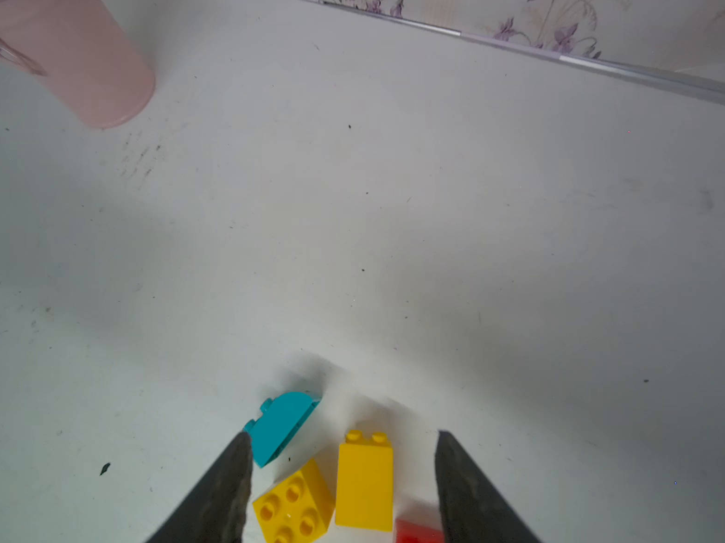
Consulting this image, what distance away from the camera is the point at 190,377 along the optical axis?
0.225 metres

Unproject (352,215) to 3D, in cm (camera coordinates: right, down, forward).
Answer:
(-1.0, -4.5, 26.7)

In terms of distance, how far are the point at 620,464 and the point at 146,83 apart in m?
0.504

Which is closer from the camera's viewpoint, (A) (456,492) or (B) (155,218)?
(A) (456,492)

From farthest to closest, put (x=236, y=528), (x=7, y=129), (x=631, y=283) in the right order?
(x=7, y=129), (x=631, y=283), (x=236, y=528)

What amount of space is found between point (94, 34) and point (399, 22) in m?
0.301

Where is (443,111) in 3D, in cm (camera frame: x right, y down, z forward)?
(7.5, -14.0, 29.9)

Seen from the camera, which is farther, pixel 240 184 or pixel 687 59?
pixel 687 59

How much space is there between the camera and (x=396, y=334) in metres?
0.233

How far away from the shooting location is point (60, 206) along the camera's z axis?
0.278 m

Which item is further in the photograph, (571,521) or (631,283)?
(631,283)

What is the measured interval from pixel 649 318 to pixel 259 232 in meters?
0.297

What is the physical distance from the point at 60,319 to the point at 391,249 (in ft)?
0.930

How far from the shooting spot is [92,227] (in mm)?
270

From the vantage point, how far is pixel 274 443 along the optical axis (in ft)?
0.602

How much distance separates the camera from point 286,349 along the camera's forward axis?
0.231 metres

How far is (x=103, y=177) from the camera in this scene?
0.288 meters

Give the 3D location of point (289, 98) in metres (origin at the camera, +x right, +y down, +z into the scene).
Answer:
(-0.075, -0.164, 0.311)

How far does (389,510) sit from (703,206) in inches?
12.31

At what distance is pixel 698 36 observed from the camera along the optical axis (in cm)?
32.6

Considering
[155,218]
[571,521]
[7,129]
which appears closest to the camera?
[571,521]

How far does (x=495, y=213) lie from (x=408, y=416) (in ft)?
0.536

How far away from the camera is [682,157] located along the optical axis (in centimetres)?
27.7
